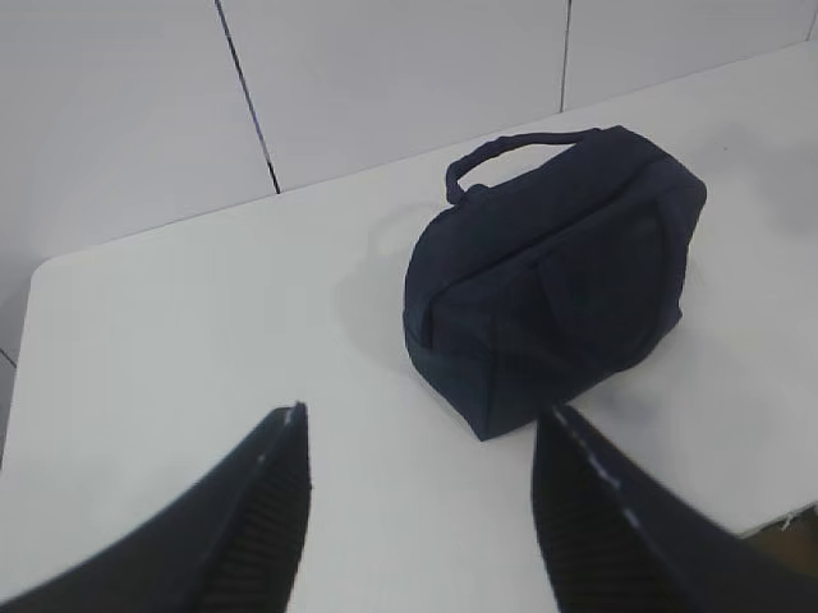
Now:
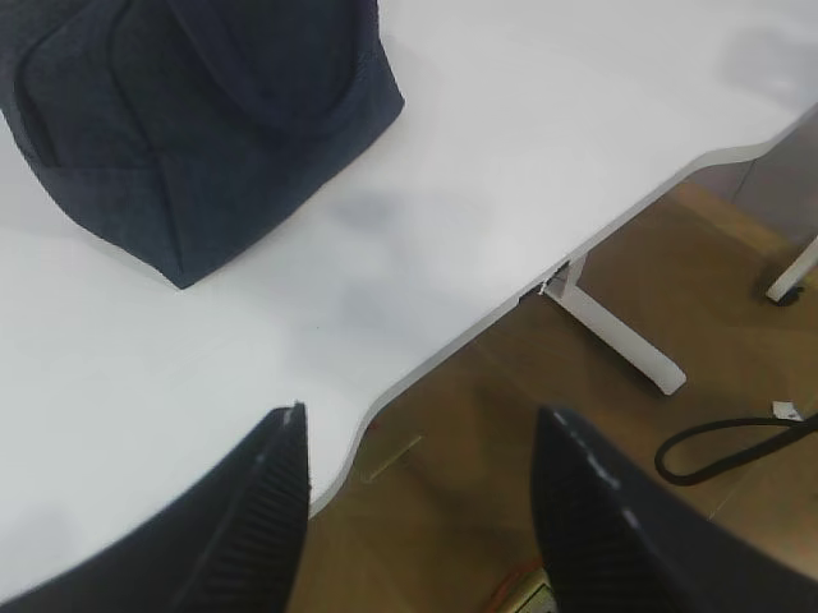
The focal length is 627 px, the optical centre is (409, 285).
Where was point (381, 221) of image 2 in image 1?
[644, 423]
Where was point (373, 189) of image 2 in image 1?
[641, 391]
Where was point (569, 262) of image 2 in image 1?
[813, 507]
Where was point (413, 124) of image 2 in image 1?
[685, 336]
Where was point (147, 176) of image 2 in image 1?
[486, 369]
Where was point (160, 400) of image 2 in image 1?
[456, 526]
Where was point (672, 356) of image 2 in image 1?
out of view
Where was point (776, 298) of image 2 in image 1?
out of view
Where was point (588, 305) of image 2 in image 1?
out of view
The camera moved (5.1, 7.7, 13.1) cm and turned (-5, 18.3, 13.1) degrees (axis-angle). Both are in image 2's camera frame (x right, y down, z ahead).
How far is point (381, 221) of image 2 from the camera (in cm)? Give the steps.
Same point in image 1: (644, 423)
Lens distortion: small
Corrected for the turn = (644, 423) rotated by (5, -18.3, -13.1) degrees = (450, 329)
Disparity in y = 329 − 221 = 108 px
Pixels from centre = 329 − 285 = 44 px
Depth = (focal length × move down − pixels from centre × move ahead) / disparity = (627 × 7.7 − 44 × 13.1) / 108 = (4827.9 − 576.4) / 108 = 4251.5 / 108 = 39.4 cm
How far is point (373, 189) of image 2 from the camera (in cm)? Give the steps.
Same point in image 1: (641, 391)
Lens distortion: small
Corrected for the turn = (641, 391) rotated by (5, -18.3, -13.1) degrees = (442, 301)
Disparity in y = 301 − 189 = 112 px
Pixels from centre = 301 − 285 = 16 px
Depth = (focal length × move down − pixels from centre × move ahead) / disparity = (627 × 7.7 − 16 × 13.1) / 112 = (4827.9 − 209.6) / 112 = 4618.3 / 112 = 41.2 cm
